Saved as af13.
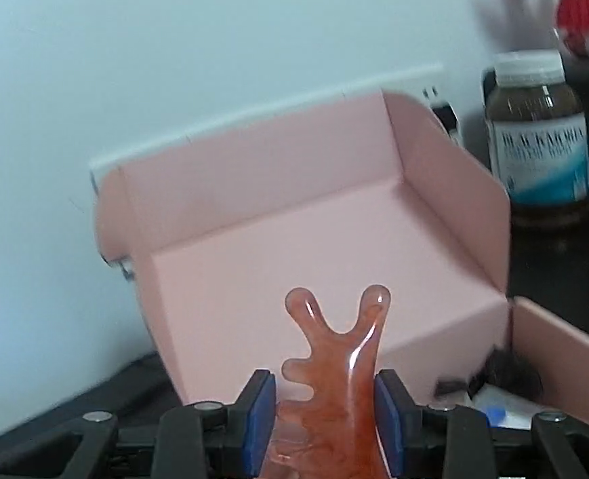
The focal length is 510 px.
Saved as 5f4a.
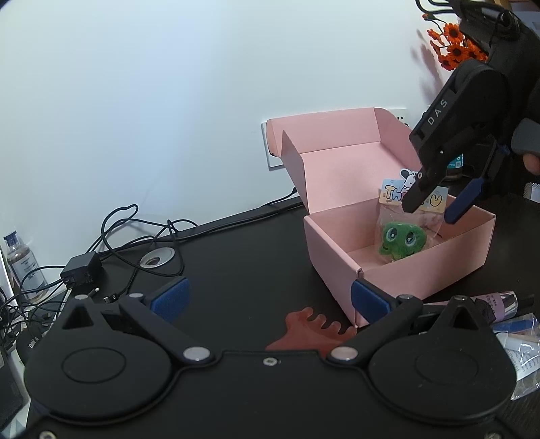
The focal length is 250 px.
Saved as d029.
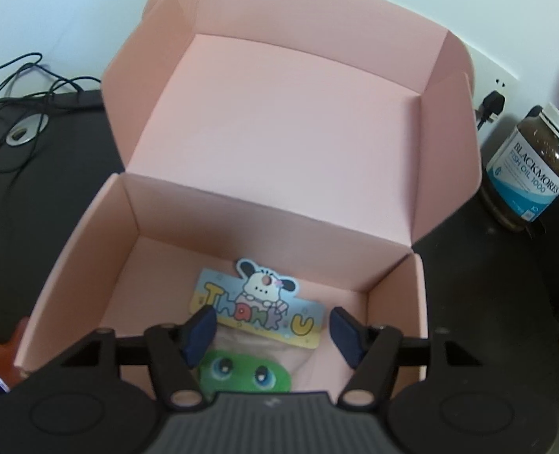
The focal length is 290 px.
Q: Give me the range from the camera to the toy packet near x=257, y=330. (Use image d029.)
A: The toy packet near x=257, y=330 sits about 0.159 m away.
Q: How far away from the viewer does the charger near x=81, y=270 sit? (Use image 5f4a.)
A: About 0.295 m from the camera.
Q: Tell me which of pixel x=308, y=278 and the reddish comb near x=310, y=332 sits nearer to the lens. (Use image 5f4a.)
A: The nearer one is the reddish comb near x=310, y=332.
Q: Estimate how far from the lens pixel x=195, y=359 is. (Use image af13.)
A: The camera is 0.233 m from pixel x=195, y=359.
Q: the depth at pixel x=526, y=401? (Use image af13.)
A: 0.206 m.
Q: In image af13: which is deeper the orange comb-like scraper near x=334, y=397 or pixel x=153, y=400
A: Probably pixel x=153, y=400.
